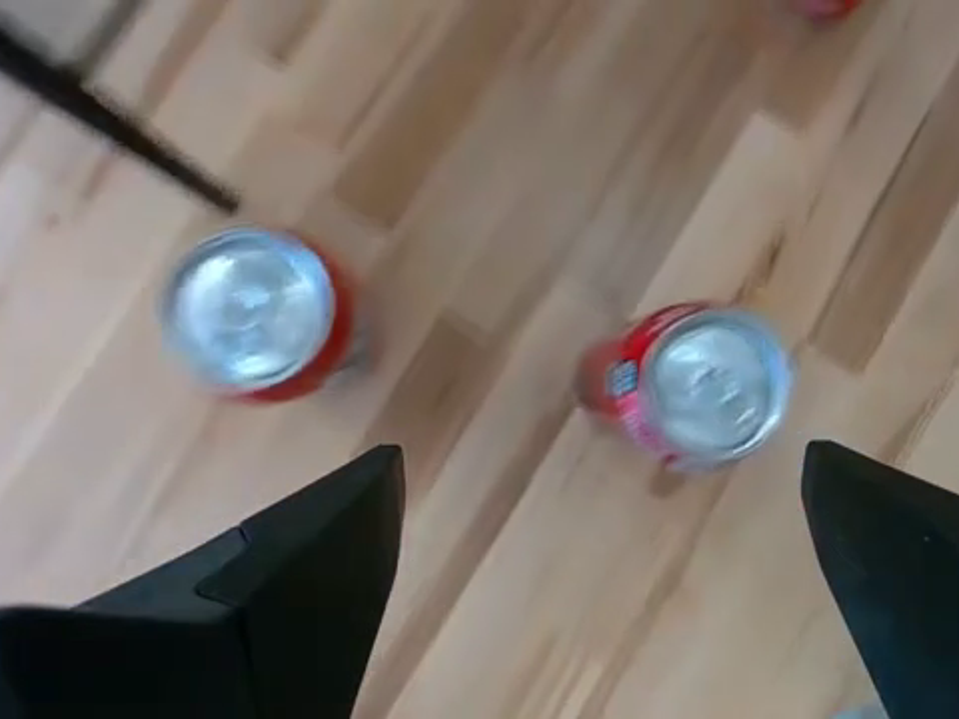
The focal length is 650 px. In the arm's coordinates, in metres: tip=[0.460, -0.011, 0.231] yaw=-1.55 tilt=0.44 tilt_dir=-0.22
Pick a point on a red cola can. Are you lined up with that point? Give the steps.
Red cola can: pixel (686, 380)
Where the gripper would land: (518, 435)
Gap right in the image ≈ 0.052 m
Gap up in the image ≈ 0.023 m
Image right, in the arm's axes = (cos(yaw), sin(yaw)) = (cos(-1.55), sin(-1.55)) = (0.021, -1.000)
Image up, in the arm's axes = (-sin(yaw), cos(yaw)) = (1.000, 0.021)
Move = gap right × image right + gap up × image up = 0.052 × (0.021, -1.000) + 0.023 × (1.000, 0.021) = (0.024, -0.052) m
Target = tip + move = (0.460, -0.011) + (0.024, -0.052) = (0.484, -0.063) m
Length of the move = √(0.024² + (-0.052)²) = 0.057 m
Lined up (within 0.02 m)? 0.057 ≥ 0.02, so no
